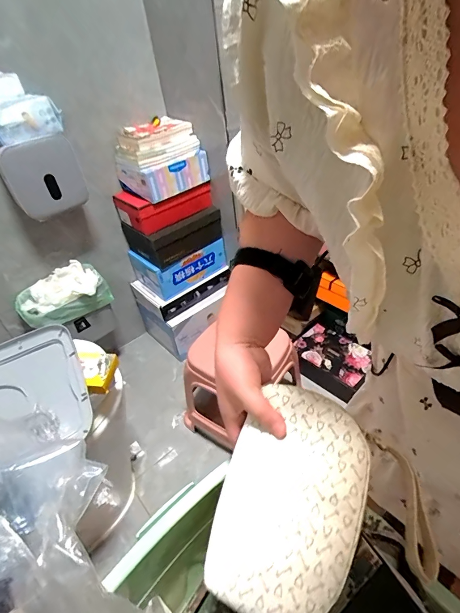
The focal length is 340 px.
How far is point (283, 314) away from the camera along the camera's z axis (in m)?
0.39

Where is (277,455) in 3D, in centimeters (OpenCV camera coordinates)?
(4.5, 14.2, 32.4)

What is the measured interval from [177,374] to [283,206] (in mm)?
1157

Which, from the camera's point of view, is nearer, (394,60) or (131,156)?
(394,60)

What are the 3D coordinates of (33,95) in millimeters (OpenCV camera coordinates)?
(-598, -641, 1035)

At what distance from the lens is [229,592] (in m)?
0.29

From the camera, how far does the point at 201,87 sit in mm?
1174

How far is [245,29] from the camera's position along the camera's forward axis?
20.4cm

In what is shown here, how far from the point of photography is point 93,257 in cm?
133.0

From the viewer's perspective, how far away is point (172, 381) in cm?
137.2

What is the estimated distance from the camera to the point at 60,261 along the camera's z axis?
1.44 metres

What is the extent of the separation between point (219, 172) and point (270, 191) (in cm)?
99.1

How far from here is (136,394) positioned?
1.31 m

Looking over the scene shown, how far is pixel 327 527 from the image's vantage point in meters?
0.29

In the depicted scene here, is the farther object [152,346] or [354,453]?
[152,346]

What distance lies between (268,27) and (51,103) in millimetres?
1020

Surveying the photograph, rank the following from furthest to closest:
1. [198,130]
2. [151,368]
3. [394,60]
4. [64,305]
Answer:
1. [151,368]
2. [198,130]
3. [64,305]
4. [394,60]

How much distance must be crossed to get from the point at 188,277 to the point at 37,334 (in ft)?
2.28

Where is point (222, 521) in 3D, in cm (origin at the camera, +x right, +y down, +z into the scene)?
(-0.7, 20.3, 32.1)

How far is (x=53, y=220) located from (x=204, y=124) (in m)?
0.63

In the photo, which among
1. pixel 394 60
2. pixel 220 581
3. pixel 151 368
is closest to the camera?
pixel 394 60

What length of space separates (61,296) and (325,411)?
101.7 centimetres

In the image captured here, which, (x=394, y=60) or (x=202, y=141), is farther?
(x=202, y=141)
